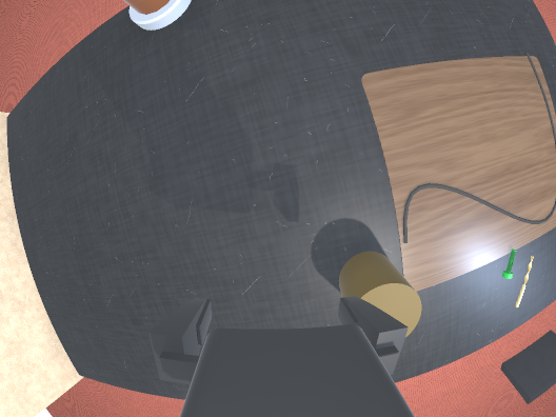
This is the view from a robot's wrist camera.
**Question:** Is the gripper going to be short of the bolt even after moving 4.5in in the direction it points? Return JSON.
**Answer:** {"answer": false}

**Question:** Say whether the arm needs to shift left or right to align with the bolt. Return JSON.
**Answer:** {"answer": "right"}

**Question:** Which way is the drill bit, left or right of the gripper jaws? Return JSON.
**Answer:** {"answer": "right"}

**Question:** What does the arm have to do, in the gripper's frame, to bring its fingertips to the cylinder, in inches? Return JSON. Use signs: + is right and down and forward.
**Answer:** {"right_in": 3.1, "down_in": -0.1, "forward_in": 0.6}

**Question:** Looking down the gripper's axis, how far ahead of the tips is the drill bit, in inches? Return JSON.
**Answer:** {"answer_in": 1.7}

